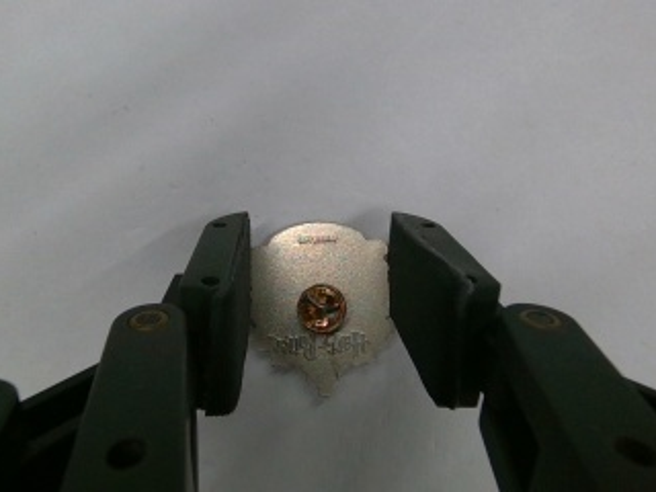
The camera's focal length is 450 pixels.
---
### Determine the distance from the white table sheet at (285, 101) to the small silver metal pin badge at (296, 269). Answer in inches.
1.8 inches.

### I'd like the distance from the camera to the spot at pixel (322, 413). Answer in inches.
4.4 inches.

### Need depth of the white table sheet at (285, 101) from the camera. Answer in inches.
4.5 inches.

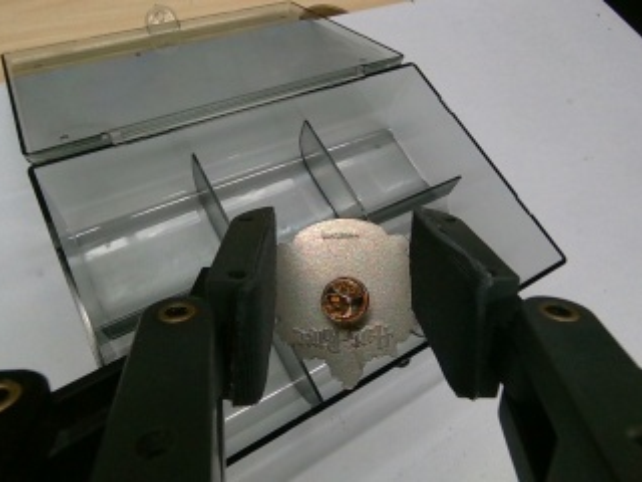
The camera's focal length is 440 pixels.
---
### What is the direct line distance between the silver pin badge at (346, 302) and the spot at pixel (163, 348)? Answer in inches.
2.0 inches.

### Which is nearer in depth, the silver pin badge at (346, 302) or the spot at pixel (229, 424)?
The silver pin badge at (346, 302).

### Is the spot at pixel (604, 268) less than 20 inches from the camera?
Yes.

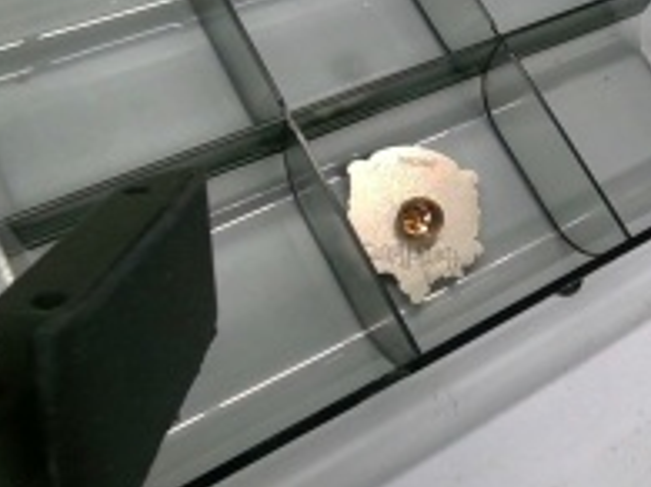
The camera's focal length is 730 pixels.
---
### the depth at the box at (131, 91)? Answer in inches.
7.2 inches.

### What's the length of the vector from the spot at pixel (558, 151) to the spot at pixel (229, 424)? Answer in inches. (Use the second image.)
10.4 inches.

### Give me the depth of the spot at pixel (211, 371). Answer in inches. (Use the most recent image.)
6.5 inches.

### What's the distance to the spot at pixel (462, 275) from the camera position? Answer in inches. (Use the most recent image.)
7.0 inches.

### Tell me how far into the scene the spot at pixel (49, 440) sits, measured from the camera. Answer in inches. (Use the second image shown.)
2.3 inches.

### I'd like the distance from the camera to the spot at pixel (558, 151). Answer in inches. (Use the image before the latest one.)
11.5 inches.

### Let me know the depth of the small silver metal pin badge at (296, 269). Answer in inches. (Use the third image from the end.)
3.8 inches.

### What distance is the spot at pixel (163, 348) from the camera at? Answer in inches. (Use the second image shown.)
2.5 inches.

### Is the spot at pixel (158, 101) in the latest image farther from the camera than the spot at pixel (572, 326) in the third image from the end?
Yes.

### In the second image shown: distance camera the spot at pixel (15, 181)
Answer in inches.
7.7 inches.

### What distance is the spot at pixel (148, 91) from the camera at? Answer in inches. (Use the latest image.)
7.3 inches.

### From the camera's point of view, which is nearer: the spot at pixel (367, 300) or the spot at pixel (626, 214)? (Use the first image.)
The spot at pixel (367, 300).

